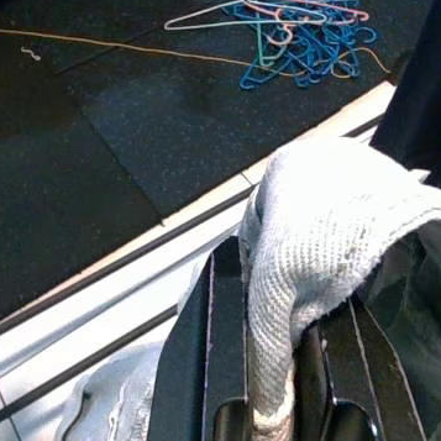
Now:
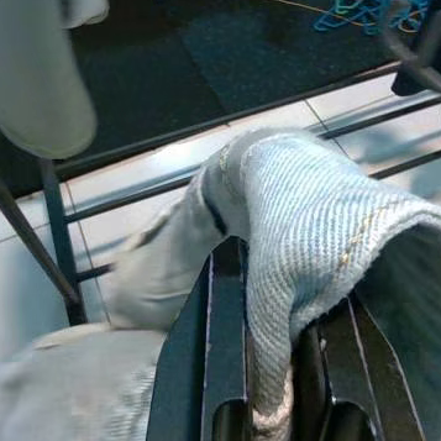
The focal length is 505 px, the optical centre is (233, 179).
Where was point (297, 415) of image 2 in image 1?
on the gripper
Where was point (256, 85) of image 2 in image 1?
[188, 169]
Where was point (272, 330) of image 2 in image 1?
moved
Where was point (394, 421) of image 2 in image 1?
on the gripper
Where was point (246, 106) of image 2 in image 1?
[181, 198]
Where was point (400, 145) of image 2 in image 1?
hidden
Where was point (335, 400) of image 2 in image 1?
on the gripper
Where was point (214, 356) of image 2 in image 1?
on the gripper
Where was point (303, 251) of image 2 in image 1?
moved
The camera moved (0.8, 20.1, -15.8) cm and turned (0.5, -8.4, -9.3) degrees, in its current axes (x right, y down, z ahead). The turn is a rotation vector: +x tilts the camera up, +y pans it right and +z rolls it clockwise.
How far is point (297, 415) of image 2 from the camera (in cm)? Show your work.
In image 1: it moves with the camera, so can't triangulate
Depth ≈ 7.3 cm
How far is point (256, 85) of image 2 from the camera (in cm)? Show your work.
In image 1: (188, 169)
Lens distortion: small
Without the rotation = (188, 169) rotated by (-0.5, 8.4, 9.3) degrees = (264, 172)
Disparity in y = 172 - 85 = 87 px
Pixels from centre = 172 - 179 = -7 px
Depth = (focal length * move down - pixels from centre * move ahead) / disparity = (505 * 20.1 - (-7) * (-15.8)) / 87 = (10150.5 - 110.6) / 87 = 10039.9 / 87 = 115.4 cm
